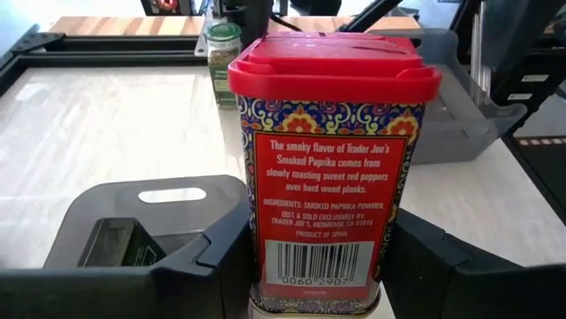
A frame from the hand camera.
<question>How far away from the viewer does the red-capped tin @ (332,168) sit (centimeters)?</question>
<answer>6.5 cm</answer>
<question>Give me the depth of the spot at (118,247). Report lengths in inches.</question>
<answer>7.7 in</answer>
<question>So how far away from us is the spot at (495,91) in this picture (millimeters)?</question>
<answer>531 mm</answer>
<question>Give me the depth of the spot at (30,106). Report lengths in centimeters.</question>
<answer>42.0 cm</answer>
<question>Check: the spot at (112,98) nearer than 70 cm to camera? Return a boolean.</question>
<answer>true</answer>
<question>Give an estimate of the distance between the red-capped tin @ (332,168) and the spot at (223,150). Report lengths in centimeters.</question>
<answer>32.3 cm</answer>
